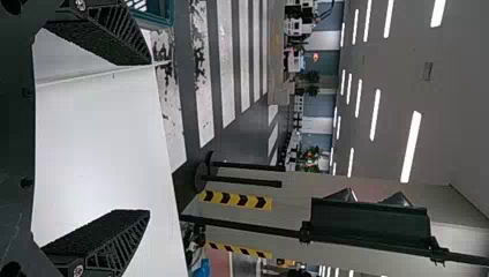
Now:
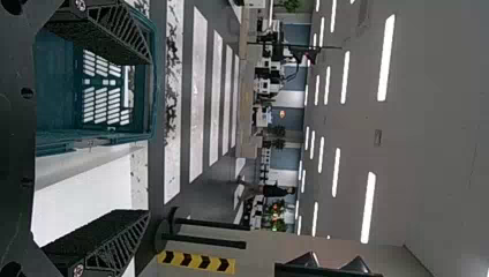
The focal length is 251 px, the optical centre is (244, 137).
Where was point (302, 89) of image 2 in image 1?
[338, 28]
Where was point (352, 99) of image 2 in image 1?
[397, 31]
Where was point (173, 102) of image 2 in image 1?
[200, 44]
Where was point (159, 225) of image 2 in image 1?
[197, 168]
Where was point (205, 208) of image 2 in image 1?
[240, 153]
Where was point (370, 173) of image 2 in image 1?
[415, 112]
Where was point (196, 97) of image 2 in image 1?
[224, 39]
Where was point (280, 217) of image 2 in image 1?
[315, 164]
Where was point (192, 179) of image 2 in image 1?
[225, 125]
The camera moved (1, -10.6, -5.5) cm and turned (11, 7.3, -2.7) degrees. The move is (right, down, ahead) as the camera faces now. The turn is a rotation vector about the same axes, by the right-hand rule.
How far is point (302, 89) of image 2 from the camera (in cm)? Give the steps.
In image 1: (338, 28)
Lens distortion: small
Without the rotation = (338, 28) rotated by (-11, -7.3, 2.7) degrees = (302, 88)
Parallax in y = 88 - 89 = -1 px, too small to triangulate
Depth ≈ 1411.2 cm
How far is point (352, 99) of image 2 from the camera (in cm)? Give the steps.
In image 1: (397, 31)
Lens distortion: small
Without the rotation = (397, 31) rotated by (-11, -7.3, 2.7) degrees = (352, 95)
Parallax in y = 95 - 99 = -4 px, too small to triangulate
Depth ≈ 556.6 cm
